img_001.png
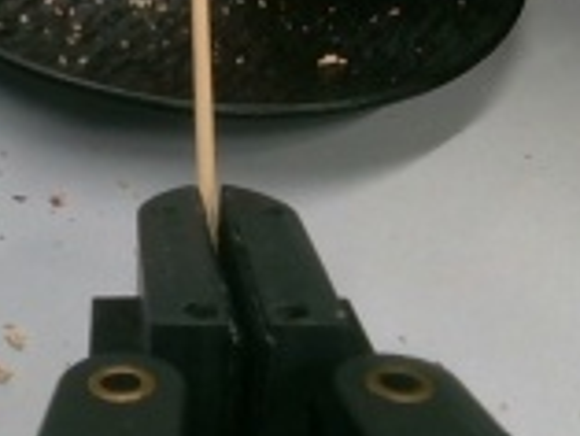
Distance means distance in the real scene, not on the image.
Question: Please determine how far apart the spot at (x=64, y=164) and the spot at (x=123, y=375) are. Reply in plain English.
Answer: 12.8 centimetres

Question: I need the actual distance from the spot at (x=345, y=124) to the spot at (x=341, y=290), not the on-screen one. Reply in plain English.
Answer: Just about 5.6 centimetres.

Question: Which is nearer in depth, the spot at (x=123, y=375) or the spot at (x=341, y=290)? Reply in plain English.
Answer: That's the spot at (x=123, y=375).

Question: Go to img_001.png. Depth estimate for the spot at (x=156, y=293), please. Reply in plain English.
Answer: I'd estimate 8.2 centimetres.

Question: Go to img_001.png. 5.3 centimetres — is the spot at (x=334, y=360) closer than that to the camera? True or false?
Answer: False

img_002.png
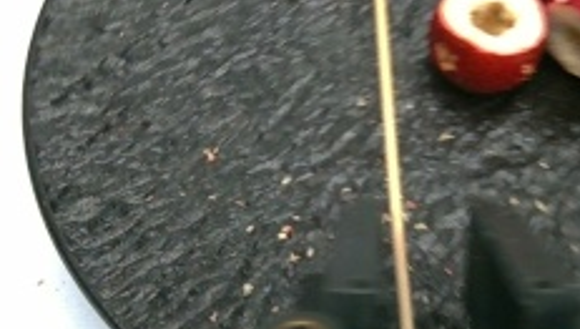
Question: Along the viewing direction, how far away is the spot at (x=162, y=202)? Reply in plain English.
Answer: Close to 12.5 centimetres.

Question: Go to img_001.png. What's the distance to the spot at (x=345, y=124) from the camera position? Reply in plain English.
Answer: Estimated at 22.6 centimetres.

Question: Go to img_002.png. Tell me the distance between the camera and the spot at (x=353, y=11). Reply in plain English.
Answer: 16.1 centimetres from the camera.

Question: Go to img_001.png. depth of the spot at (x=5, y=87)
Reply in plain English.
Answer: 20.2 centimetres from the camera.

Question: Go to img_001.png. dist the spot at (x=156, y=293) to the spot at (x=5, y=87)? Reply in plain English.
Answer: Estimated: 14.1 centimetres.

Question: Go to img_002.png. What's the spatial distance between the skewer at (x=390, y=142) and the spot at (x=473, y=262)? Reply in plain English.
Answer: Estimated: 5.4 centimetres.

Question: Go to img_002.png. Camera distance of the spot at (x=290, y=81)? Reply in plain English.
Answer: Maybe 14.8 centimetres.

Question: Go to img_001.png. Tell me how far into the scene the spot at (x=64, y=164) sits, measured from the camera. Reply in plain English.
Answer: I'd say 19.1 centimetres.

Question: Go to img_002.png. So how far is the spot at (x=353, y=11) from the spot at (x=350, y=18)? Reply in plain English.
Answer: My estimate is 0.3 centimetres.

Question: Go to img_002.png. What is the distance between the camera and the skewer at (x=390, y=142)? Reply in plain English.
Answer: 13.7 centimetres or so.

